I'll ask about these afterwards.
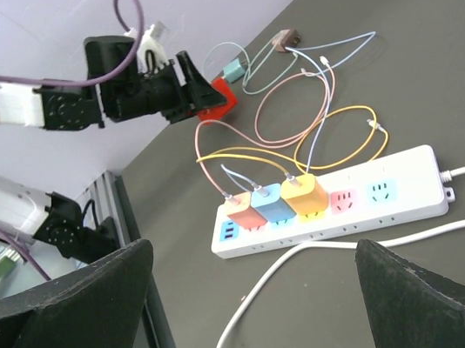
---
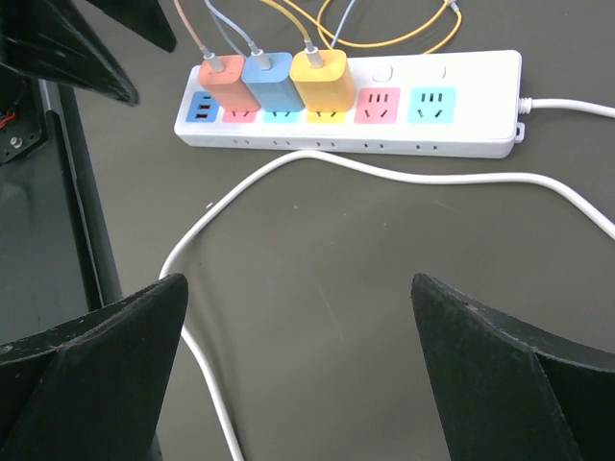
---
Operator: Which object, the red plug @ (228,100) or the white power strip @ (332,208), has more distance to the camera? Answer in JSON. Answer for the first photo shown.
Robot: {"answer": "red plug"}
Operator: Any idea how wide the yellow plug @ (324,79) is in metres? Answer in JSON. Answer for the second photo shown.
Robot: {"answer_m": 0.046}
